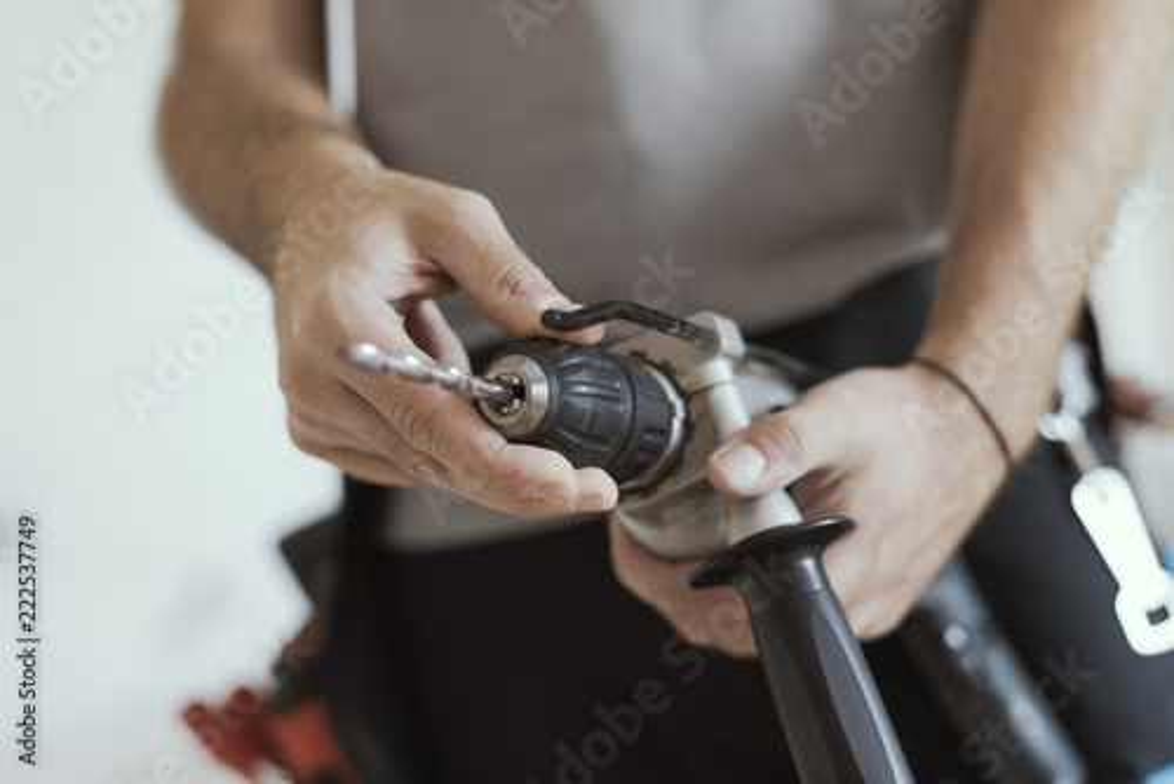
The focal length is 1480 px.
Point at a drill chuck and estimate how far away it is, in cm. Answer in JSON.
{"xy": [588, 407], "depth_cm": 42.6}
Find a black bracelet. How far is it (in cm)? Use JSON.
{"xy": [973, 402], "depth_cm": 56.3}
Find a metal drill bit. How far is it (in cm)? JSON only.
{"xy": [423, 372], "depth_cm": 38.3}
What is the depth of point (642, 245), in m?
0.596
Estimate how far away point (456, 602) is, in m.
0.684
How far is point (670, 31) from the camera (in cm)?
58.4
